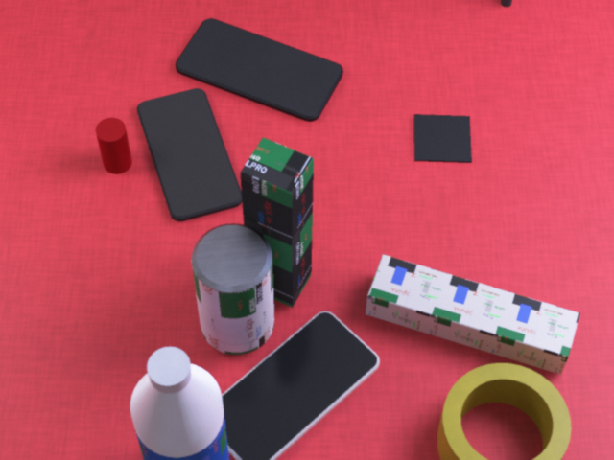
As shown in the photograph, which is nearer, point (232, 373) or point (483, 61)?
point (232, 373)

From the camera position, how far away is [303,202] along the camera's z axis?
1.011 meters

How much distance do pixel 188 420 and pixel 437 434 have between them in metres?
0.261

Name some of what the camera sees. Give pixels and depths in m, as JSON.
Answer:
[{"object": "tile", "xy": [442, 138], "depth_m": 1.225}, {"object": "phone", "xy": [189, 154], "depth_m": 1.205}]

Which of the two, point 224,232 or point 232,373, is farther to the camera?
point 232,373

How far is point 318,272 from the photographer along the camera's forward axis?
1.146 metres

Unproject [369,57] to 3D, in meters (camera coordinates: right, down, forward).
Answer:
(0.065, -0.179, 1.282)

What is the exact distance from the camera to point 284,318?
112.0cm

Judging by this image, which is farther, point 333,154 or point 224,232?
point 333,154

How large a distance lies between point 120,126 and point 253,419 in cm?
30.9

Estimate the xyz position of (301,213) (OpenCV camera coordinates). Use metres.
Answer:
(-0.004, -0.014, 1.019)

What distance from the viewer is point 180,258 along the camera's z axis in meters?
1.153

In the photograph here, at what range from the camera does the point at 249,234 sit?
102.4 cm

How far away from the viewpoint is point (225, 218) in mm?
1176

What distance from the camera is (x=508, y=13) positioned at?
1315mm

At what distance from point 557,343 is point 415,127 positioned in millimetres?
280

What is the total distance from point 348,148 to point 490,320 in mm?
244

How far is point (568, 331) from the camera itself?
1.075 metres
